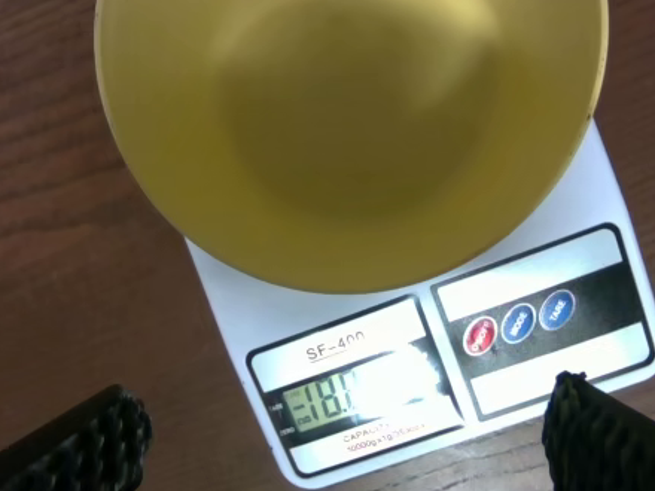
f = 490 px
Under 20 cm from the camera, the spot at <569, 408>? yes
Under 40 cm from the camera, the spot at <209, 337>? yes
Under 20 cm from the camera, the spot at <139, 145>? yes
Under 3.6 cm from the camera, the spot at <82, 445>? no
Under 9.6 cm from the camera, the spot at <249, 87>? no
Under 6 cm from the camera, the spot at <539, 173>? no
